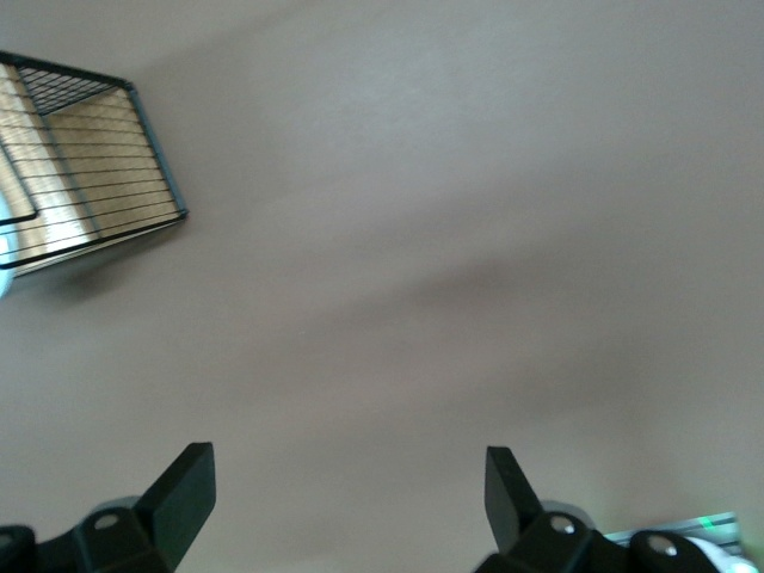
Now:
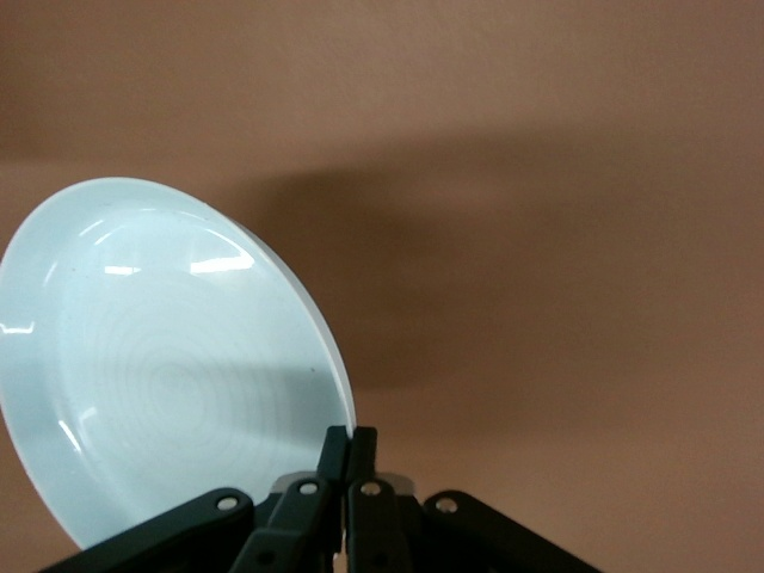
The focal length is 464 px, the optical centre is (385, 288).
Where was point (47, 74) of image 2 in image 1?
[293, 125]
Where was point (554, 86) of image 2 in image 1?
[664, 22]
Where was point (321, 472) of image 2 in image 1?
on the gripper
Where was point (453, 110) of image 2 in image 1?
[590, 64]
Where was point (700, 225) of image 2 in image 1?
out of view
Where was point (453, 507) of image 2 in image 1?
on the gripper
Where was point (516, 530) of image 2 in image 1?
on the gripper
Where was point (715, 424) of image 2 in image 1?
out of view
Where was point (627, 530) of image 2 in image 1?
out of view
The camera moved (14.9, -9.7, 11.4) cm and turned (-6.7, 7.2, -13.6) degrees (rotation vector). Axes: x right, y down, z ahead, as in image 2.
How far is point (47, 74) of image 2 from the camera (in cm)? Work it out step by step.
Same point in image 1: (293, 125)
Lens distortion: small
Corrected for the turn = (293, 125) rotated by (6.7, -7.2, 13.6) degrees = (276, 29)
Parallax in x = 276 - 47 = 229 px
Pixels from centre = 276 - 385 = -109 px
Depth = (focal length * move right - pixels from centre * move ahead) / parallax = (464 * 14.9 - (-109) * 11.4) / 229 = (6913.6 - (-1242.6)) / 229 = 8156.2 / 229 = 35.6 cm
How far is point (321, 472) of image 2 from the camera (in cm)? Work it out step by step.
Same point in image 1: it moves with the camera, so can't triangulate
Estimated depth ~ 12.8 cm
